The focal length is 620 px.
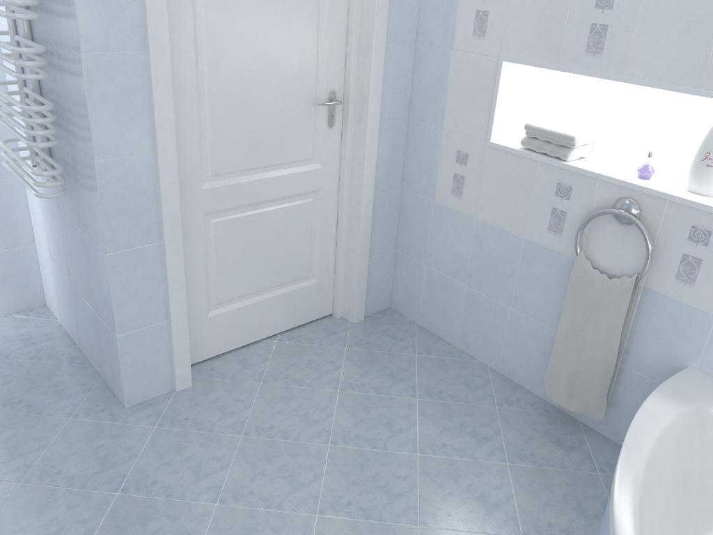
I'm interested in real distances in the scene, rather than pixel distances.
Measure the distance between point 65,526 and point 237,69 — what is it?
5.49 ft

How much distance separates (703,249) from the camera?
78.8 inches

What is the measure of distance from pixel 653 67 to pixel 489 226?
0.90m

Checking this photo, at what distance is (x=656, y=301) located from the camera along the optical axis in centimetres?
217

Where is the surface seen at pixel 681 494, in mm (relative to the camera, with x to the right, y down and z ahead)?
(1012, 706, 1923)

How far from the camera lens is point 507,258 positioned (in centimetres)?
262

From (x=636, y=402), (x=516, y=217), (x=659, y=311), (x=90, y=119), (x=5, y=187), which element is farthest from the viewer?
(x=5, y=187)

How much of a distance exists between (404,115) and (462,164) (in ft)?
1.24

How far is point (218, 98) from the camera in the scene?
2326 millimetres

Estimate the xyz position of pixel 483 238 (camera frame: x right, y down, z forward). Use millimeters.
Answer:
(554, -126, 2693)

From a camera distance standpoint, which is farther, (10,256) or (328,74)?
(10,256)

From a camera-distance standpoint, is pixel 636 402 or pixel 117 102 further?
pixel 636 402

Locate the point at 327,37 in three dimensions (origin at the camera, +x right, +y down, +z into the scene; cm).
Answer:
(-12, -95, 254)

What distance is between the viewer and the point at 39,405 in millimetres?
2418

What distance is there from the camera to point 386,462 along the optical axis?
225 cm

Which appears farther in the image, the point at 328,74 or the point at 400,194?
the point at 400,194

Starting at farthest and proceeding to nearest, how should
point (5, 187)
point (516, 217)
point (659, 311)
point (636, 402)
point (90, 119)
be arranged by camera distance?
point (5, 187) → point (516, 217) → point (636, 402) → point (659, 311) → point (90, 119)

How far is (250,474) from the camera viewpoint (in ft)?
7.08

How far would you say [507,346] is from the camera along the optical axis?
274 cm

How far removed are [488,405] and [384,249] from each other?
3.06 ft

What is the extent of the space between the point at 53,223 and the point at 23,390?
0.69 meters

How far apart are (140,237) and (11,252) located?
43.2 inches

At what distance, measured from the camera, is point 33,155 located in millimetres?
2513
